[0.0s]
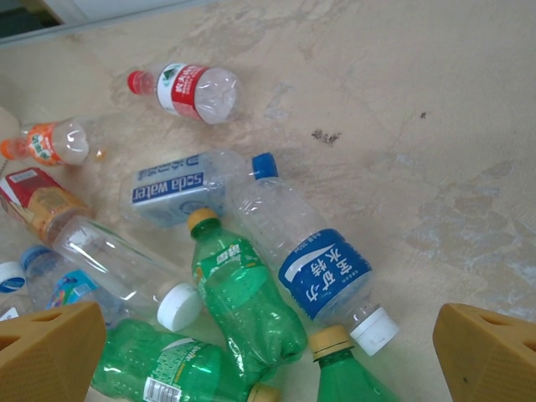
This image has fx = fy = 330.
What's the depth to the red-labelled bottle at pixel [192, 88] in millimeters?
352mm
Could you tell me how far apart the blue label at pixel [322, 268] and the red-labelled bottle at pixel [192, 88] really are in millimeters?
236mm
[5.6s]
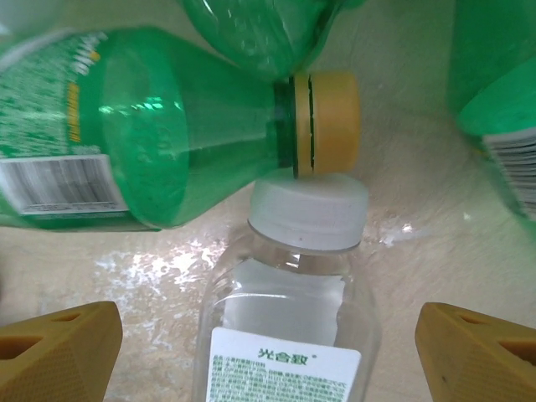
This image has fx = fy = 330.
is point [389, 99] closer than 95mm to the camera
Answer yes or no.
No
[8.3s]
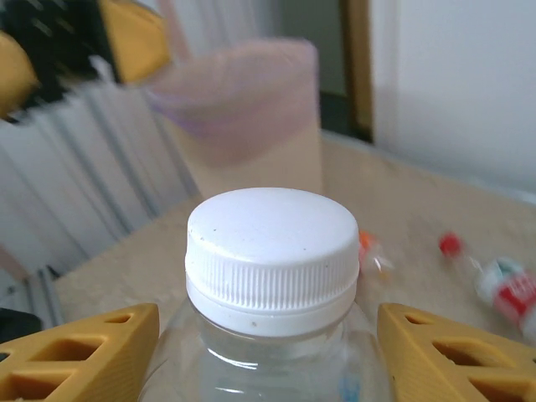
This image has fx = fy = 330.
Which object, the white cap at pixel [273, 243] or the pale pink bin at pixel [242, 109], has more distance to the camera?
The pale pink bin
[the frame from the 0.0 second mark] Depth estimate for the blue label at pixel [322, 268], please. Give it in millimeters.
237mm
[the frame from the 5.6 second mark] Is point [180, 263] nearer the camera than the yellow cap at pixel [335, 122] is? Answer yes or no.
No
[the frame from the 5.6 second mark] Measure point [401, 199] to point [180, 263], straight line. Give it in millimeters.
103mm
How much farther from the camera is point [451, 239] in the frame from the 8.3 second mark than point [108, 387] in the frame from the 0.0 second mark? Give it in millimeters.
227mm
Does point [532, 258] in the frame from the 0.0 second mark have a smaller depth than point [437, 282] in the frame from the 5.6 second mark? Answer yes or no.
No
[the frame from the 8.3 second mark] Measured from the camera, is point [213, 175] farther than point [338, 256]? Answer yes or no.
Yes
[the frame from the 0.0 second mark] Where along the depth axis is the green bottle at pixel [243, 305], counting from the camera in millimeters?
252mm
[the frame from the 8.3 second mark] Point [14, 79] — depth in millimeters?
150mm
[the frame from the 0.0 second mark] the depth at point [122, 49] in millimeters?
541mm
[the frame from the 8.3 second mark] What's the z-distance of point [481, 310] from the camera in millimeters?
435mm
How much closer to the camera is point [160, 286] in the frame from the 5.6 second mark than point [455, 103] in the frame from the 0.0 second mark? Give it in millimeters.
168mm
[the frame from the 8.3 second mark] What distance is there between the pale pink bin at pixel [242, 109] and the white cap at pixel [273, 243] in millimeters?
358mm
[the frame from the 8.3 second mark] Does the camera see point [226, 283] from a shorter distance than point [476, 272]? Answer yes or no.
Yes
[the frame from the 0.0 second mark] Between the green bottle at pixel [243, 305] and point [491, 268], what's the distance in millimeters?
200mm
